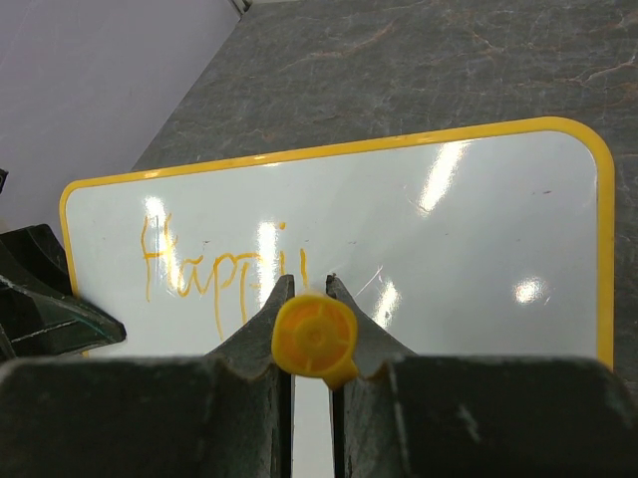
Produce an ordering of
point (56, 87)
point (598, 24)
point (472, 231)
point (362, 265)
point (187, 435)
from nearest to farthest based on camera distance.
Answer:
point (187, 435)
point (472, 231)
point (362, 265)
point (598, 24)
point (56, 87)

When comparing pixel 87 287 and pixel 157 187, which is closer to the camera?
pixel 157 187

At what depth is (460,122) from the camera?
0.395 m

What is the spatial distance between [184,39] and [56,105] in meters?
0.260

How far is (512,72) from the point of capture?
1.288 ft

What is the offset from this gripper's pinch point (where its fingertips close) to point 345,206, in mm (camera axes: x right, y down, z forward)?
(17, -35, 53)

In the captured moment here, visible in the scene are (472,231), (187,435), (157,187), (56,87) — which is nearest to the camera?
(187,435)

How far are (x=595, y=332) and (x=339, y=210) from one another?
126 mm

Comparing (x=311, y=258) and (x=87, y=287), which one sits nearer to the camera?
(x=311, y=258)

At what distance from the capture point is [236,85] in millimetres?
621

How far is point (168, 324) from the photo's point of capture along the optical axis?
27.0 cm

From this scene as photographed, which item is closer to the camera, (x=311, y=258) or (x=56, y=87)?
(x=311, y=258)

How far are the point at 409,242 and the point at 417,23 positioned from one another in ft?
1.359

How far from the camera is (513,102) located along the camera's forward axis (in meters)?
0.377

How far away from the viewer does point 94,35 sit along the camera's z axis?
24.32 inches

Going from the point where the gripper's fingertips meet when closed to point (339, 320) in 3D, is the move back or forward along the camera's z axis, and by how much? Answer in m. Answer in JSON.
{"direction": "back", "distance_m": 0.066}

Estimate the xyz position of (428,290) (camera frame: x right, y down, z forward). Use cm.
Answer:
(5.4, 2.5, 19.1)

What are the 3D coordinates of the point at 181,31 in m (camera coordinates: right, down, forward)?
(-0.252, -0.387, 0.718)

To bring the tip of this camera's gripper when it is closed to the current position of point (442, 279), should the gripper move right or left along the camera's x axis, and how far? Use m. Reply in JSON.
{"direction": "right", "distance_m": 0.062}

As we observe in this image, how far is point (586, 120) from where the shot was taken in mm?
335

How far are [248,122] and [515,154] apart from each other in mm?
454

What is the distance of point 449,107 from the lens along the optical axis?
410 millimetres

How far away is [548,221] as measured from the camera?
0.166m

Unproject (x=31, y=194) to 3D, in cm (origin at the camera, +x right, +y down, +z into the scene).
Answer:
(-46.4, -7.3, 62.5)

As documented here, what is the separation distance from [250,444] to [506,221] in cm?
15.4

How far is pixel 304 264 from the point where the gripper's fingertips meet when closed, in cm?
6.9

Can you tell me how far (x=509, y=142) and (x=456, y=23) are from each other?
1.217ft
